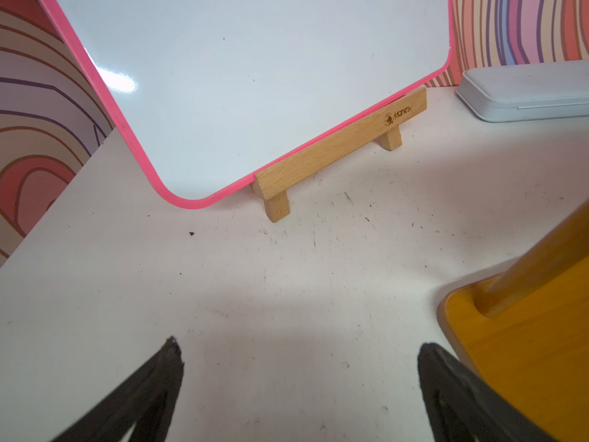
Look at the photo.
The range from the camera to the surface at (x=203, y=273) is 201 mm.
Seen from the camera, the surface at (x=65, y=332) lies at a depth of 180 mm.
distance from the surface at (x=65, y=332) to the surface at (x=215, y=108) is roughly 183 mm
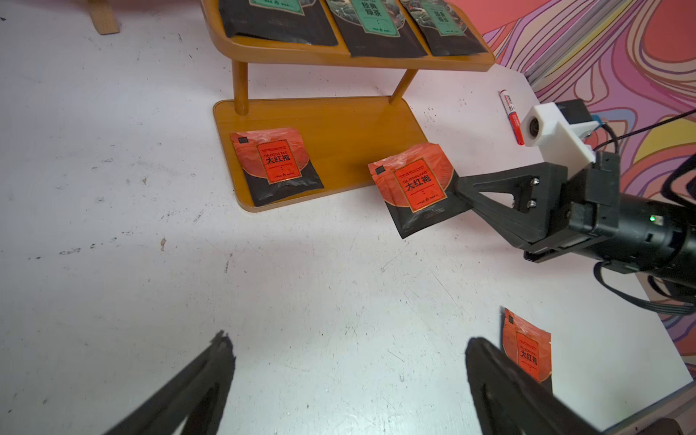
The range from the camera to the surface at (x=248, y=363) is 203 mm.
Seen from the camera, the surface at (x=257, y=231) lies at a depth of 249 mm.
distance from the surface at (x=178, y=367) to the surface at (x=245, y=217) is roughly 127 mm
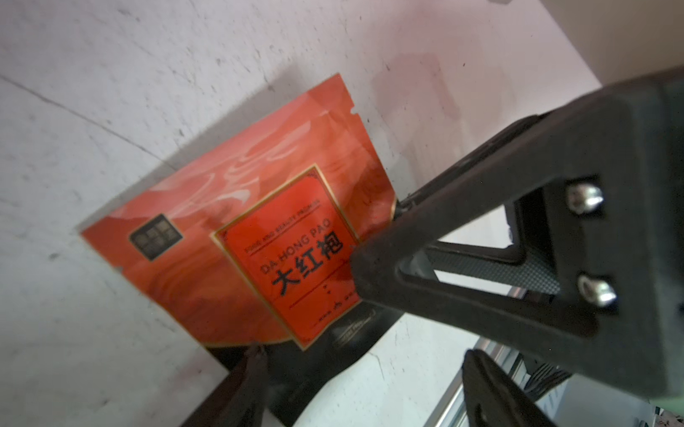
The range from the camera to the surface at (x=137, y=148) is 81 mm.
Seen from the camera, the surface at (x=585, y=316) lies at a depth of 68 mm.
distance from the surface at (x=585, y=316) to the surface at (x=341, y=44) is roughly 117 mm
